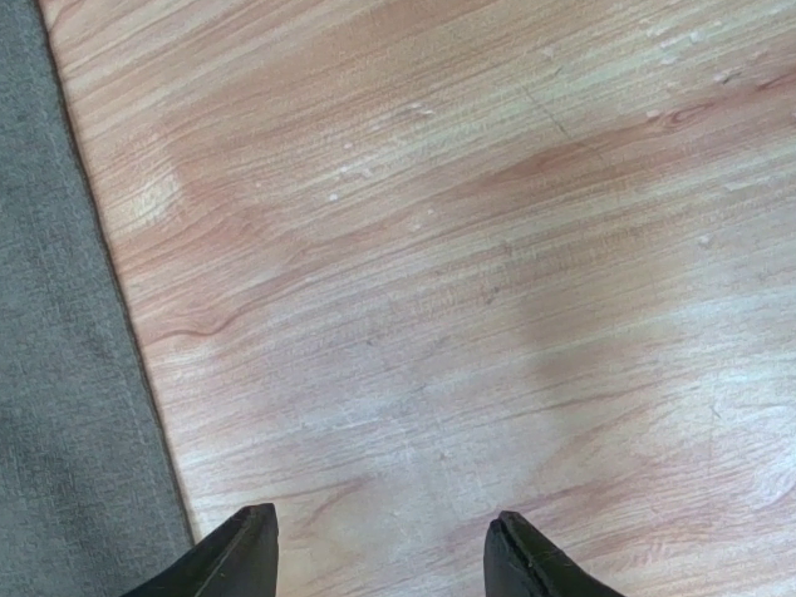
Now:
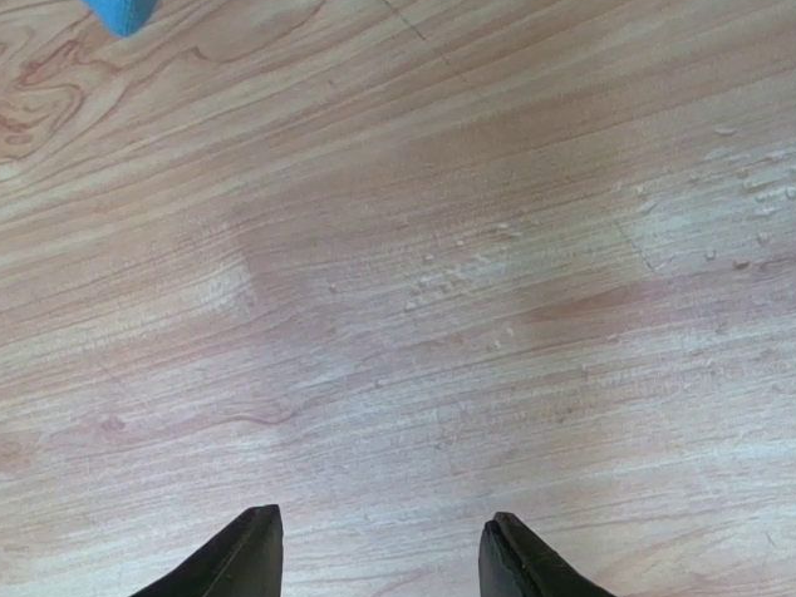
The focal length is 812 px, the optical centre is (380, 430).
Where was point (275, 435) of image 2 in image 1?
[211, 347]
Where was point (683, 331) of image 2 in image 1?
[602, 194]
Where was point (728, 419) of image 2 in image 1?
[657, 282]
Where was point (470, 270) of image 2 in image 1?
[388, 154]
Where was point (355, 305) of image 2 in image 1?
[281, 202]
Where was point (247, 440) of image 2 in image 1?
[185, 355]
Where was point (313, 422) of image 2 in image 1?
[247, 328]
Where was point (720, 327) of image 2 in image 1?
[638, 186]
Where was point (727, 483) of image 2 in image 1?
[663, 352]
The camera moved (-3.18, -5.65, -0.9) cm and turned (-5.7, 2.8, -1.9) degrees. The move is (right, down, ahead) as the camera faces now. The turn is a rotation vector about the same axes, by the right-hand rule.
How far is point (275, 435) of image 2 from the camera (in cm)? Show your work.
Match in image 1: (211, 347)
Lens distortion: small
Corrected for the turn = (211, 347) rotated by (5.7, -2.8, 1.9) degrees = (170, 256)
Shift in y = 256 − 435 = -179 px
Pixels from centre = 256 − 430 = -174 px
Depth = (focal length × move down − pixels from centre × move ahead) / shift = (812 × (-5.65) − (-174) × (-0.9)) / (-179) = (-4587.8 − 156.6) / (-179) = -4744.4 / (-179) = 26.5 cm
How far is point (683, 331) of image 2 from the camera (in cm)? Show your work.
Match in image 1: (602, 194)
Lens distortion: small
Corrected for the turn = (602, 194) rotated by (5.7, -2.8, 1.9) degrees = (576, 114)
Shift in y = 114 − 331 = -217 px
Pixels from centre = 114 − 430 = -316 px
Depth = (focal length × move down − pixels from centre × move ahead) / shift = (812 × (-5.65) − (-316) × (-0.9)) / (-217) = (-4587.8 − 284.4) / (-217) = -4872.2 / (-217) = 22.5 cm
